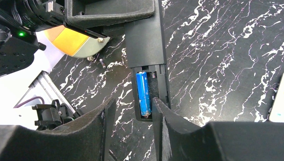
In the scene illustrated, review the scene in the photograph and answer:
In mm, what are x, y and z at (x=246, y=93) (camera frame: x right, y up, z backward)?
(265, -33, -381)

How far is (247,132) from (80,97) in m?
0.581

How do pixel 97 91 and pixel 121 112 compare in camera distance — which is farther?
pixel 97 91

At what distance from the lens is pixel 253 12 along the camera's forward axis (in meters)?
0.453

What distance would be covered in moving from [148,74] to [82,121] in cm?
7.6

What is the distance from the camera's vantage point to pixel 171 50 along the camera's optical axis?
497 millimetres

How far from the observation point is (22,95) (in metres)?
0.667

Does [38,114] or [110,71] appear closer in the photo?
[38,114]

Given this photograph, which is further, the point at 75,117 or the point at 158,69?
the point at 75,117

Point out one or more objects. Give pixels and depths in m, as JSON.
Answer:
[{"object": "blue battery", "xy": [143, 93], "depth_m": 0.136}, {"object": "remote", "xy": [145, 39], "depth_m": 0.137}]

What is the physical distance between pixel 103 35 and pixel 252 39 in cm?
43.4

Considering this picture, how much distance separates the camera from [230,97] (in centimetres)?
39.1

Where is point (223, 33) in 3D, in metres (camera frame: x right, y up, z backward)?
(0.248, 0.144, -0.460)

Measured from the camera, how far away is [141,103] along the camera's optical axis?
0.452 feet

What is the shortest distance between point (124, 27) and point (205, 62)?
362 mm

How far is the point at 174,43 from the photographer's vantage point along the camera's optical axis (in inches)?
19.82

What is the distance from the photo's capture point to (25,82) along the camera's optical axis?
0.648 meters

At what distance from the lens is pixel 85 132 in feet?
0.228
